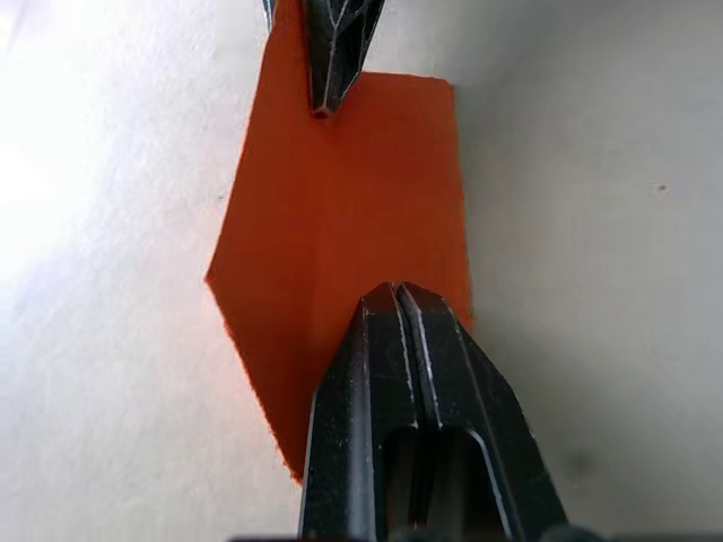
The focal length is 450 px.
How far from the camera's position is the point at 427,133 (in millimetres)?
127

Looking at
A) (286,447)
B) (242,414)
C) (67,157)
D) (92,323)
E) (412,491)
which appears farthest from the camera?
(67,157)

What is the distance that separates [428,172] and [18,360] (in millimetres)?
136

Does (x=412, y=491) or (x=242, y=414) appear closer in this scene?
(x=412, y=491)

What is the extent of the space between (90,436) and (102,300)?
4.1cm

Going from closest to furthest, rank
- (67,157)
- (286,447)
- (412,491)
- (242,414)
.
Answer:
(412,491) → (286,447) → (242,414) → (67,157)

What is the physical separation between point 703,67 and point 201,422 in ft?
0.518

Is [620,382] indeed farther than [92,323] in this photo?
No

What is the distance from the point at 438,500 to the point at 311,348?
0.043 meters

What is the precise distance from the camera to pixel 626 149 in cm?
11.2

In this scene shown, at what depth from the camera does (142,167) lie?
0.529ft

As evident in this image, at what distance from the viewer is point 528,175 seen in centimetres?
11.5

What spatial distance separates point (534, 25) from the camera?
138 millimetres

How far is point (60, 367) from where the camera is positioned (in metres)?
0.130

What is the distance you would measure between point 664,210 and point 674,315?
2.6cm

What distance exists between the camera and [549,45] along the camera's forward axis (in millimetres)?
133

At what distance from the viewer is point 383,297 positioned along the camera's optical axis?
8.6 centimetres

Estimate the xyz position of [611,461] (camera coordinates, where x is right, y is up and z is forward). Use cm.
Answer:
(4.7, -3.6, 8.3)

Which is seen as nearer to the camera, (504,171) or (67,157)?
(504,171)

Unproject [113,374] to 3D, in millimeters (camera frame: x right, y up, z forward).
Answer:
(-69, -29, 123)

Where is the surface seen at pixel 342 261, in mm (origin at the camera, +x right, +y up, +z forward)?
(-4, 2, 109)

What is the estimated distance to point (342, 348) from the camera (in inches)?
2.83

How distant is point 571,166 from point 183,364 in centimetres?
11.4
